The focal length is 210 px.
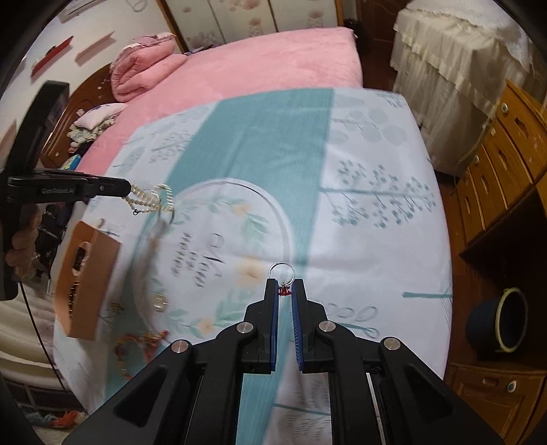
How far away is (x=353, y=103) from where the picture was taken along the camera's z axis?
0.899 ft

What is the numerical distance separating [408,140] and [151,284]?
0.37 meters

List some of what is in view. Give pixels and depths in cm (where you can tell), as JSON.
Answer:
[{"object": "pearl necklace", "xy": [147, 200]}, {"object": "small gold ring", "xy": [160, 303]}, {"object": "orange jewelry box", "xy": [85, 284]}, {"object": "red bracelet", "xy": [137, 346]}, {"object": "silver ring", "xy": [281, 271]}, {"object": "pink bed", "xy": [256, 62], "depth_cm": 77.7}]

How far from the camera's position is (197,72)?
37.71 inches

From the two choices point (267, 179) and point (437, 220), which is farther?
point (267, 179)

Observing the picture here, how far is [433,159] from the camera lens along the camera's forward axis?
81.5 cm

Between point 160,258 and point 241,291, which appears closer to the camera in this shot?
point 241,291

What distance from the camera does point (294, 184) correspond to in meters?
0.22

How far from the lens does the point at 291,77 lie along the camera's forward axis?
59.7 cm

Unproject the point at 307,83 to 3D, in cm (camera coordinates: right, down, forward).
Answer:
(8.2, -49.7, 55.2)

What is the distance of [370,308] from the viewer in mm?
156

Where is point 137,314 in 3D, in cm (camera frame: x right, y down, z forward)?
(-17.3, 9.4, 19.5)

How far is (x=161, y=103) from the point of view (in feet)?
2.71

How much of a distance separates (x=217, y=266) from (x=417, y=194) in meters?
0.22

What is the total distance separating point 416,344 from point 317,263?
0.383 feet

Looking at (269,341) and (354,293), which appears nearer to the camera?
(269,341)

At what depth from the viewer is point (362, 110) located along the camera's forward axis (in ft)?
0.86

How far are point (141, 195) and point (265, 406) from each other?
242 millimetres
